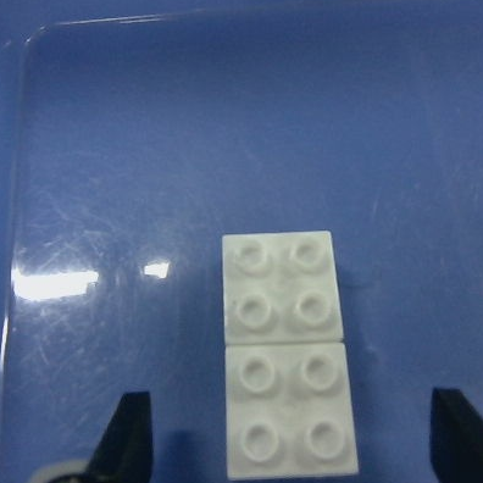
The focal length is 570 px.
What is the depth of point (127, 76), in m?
0.22
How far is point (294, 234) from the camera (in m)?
0.17
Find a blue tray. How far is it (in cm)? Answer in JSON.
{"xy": [138, 89], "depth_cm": 21.4}
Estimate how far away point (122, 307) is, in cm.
17.5
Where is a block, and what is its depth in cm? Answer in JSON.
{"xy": [289, 418], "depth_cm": 14.3}
